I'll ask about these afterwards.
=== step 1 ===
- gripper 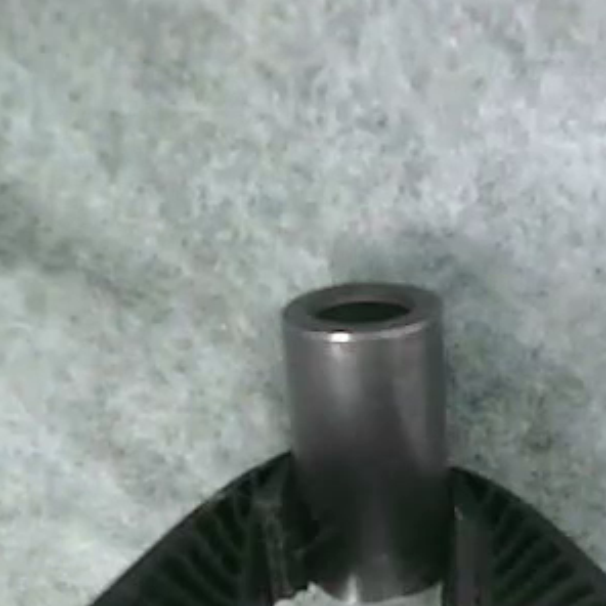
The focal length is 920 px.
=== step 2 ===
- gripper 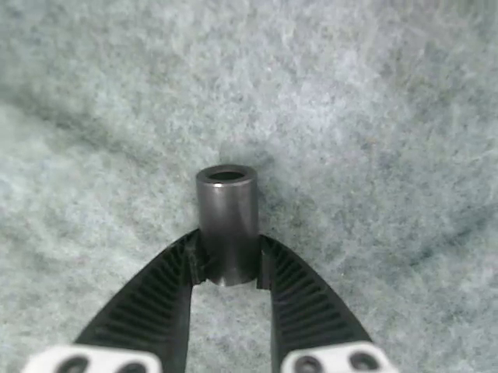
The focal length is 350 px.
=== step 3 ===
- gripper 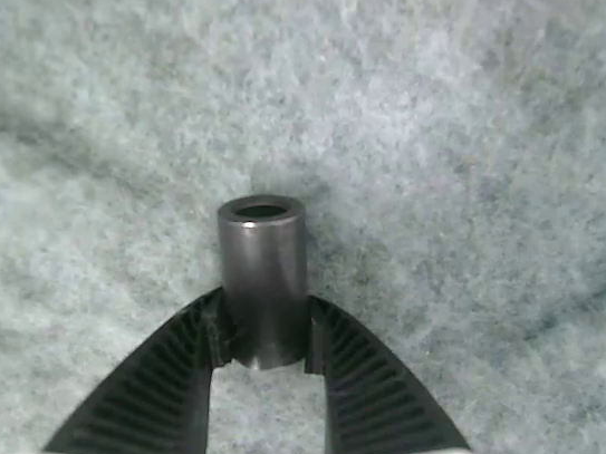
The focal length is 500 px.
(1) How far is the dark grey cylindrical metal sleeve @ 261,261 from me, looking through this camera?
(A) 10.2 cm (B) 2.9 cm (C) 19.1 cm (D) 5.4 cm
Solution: (A)
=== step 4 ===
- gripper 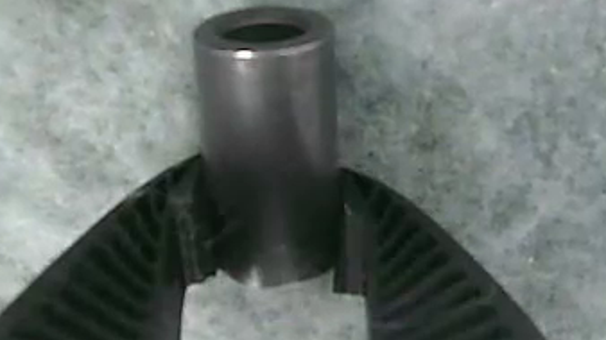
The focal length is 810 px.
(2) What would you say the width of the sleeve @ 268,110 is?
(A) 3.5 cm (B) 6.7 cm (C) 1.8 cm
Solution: (C)
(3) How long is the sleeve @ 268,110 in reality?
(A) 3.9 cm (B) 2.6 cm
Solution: (A)
